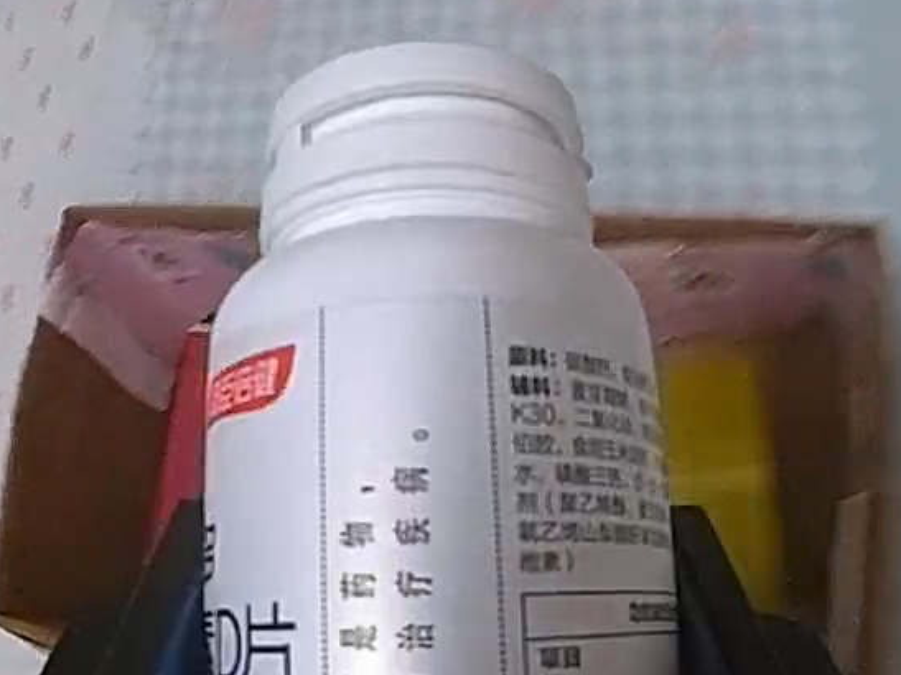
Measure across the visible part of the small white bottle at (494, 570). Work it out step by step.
Physical size ≈ 4.3 cm
Edge pixels: (210, 581), (671, 564)
Size in pixels = √((671 − 210)² + (581 − 564)²) = 461 px
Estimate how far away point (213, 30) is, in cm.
51.3
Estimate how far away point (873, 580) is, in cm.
25.3
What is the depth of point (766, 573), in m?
0.27
